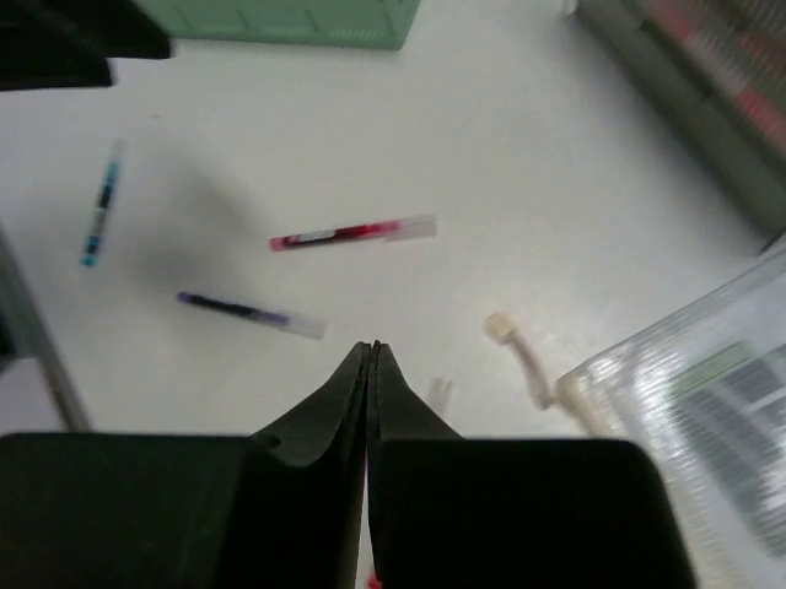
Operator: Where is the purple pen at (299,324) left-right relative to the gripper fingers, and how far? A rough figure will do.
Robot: left: 69 millimeters
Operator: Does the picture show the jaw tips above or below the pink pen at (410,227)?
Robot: below
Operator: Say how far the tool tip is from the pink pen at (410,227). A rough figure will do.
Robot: approx. 241 millimeters
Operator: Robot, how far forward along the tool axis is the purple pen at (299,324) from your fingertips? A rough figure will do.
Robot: approx. 143 millimeters
